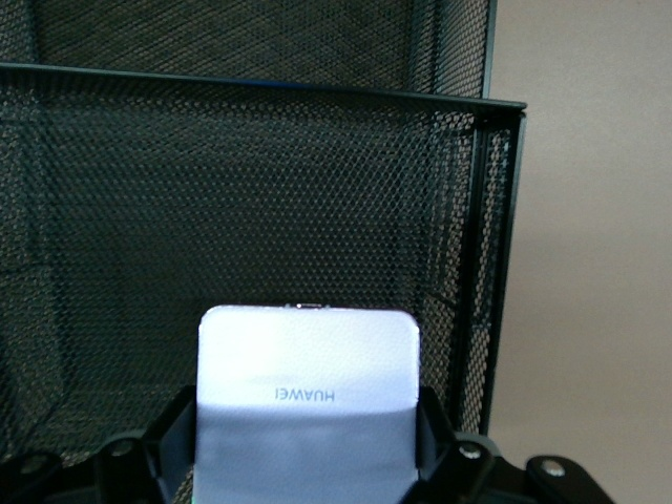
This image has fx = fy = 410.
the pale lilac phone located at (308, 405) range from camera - 0.136 meters
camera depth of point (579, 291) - 0.331 meters
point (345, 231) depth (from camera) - 0.296 meters
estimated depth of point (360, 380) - 0.136 meters
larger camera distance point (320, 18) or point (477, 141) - point (320, 18)
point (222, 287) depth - 0.290 meters
